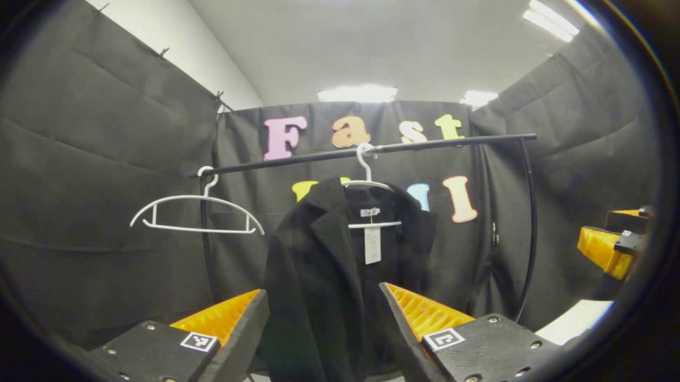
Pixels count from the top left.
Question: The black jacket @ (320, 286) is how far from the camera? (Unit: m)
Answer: About 0.355 m

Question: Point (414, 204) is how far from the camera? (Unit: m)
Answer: About 0.517 m

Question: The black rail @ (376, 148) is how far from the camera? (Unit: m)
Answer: About 0.524 m

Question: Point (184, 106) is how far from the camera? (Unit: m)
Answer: About 1.052 m

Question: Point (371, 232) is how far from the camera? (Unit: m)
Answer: About 0.514 m

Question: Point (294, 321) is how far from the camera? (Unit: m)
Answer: About 0.305 m

